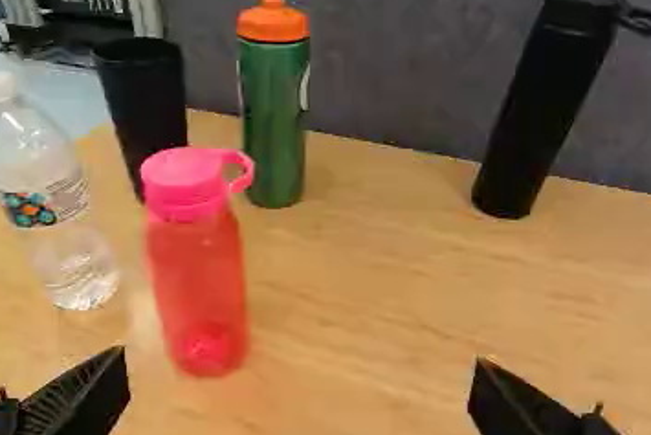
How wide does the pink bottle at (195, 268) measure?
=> 6.2 centimeters
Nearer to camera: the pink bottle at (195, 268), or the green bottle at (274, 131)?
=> the pink bottle
